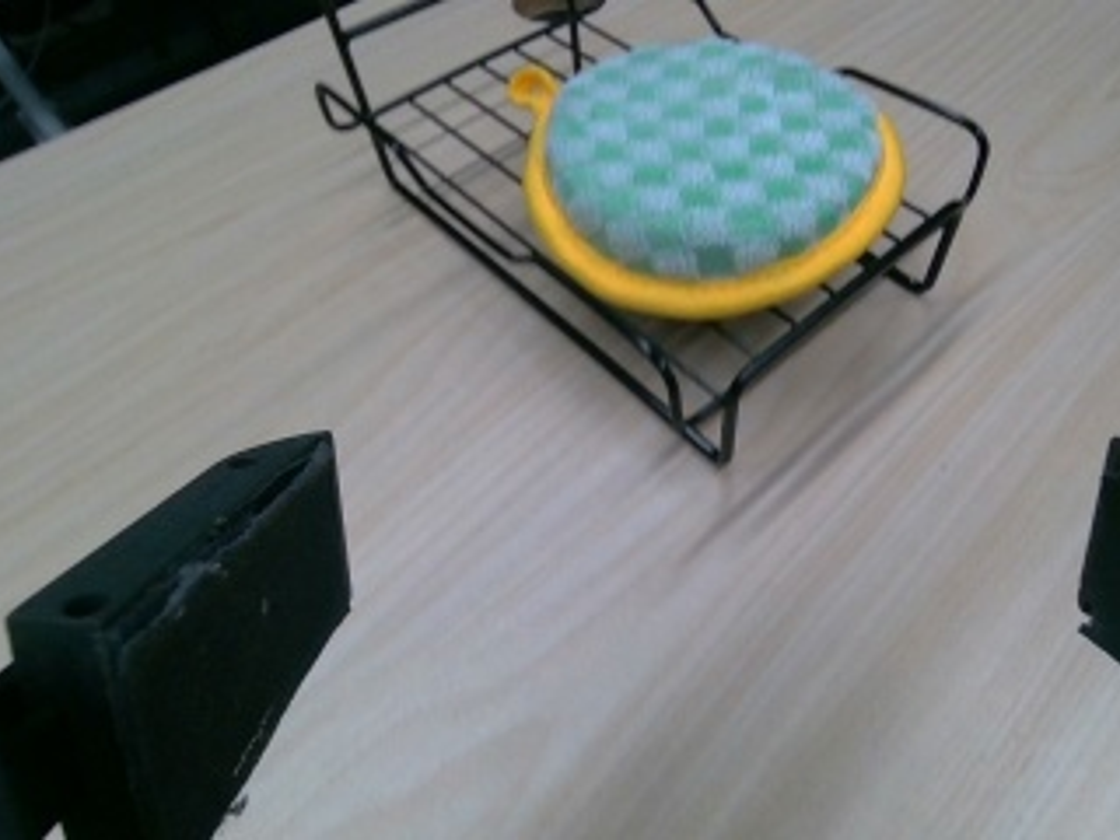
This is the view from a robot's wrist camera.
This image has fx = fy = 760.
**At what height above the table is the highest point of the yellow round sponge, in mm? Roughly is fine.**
About 66 mm

